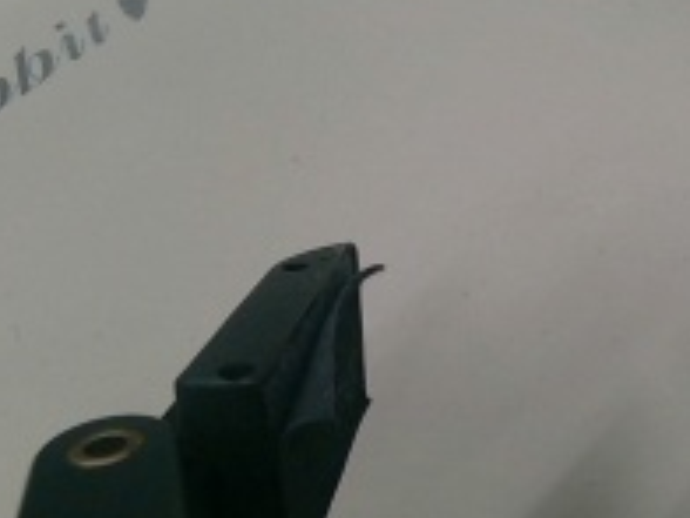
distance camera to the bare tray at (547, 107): 18 cm
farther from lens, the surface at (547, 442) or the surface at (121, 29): The surface at (121, 29)
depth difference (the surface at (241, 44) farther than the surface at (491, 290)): 6 cm
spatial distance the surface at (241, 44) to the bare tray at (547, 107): 9 cm
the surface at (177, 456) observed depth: 7 cm
